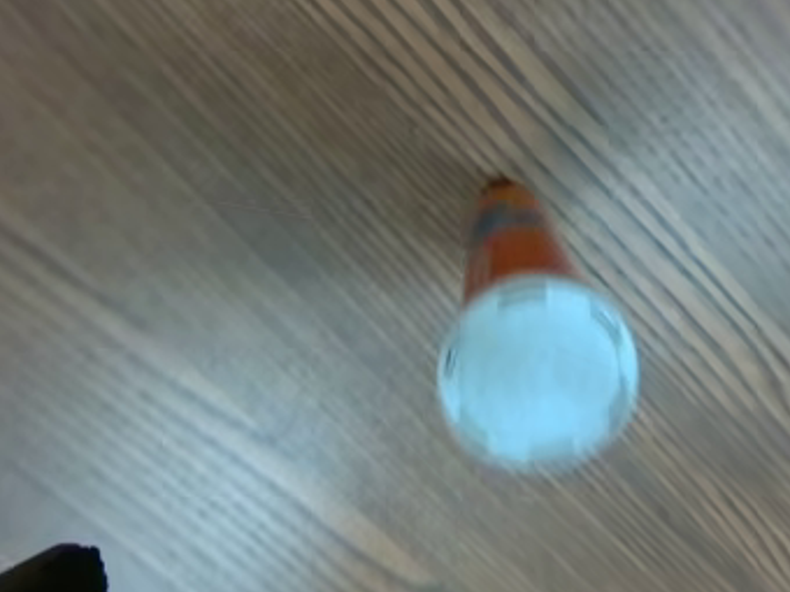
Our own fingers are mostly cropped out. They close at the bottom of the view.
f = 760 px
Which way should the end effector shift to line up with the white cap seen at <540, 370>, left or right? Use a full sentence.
The lateral correction needed for the white cap seen at <540, 370> is to the right.

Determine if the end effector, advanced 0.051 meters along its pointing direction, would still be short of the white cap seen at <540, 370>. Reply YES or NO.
NO

